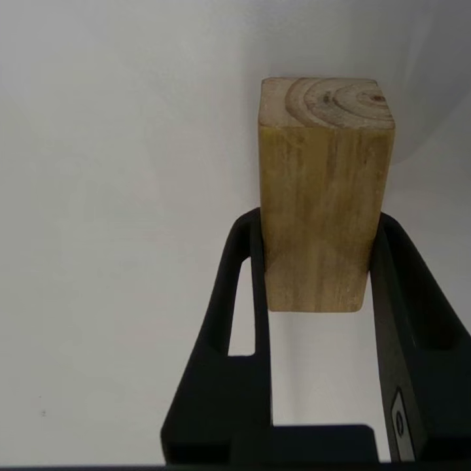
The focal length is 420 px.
[request] Work out how far the arched building block at (325, 190) is from the camera's viewpoint. (in inches)
[reply] 3.7
[request] I'd like the real length of the arched building block at (325, 190), please. (in inches)
[reply] 2.5
[request] Determine whether the arched building block at (325, 190) is wider than 2 inches.
[reply] nope
